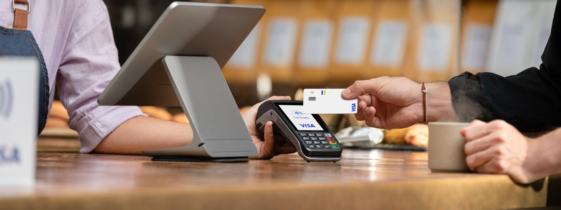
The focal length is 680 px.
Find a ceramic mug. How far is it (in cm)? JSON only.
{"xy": [446, 147], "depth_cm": 95.5}
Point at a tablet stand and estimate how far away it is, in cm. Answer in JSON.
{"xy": [205, 113], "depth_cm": 101.7}
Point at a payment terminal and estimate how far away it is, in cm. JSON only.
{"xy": [300, 130], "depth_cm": 114.3}
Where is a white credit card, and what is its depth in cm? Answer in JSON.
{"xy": [327, 102], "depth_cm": 116.7}
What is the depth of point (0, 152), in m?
0.70
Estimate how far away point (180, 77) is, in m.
1.03
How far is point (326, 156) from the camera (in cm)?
111.9
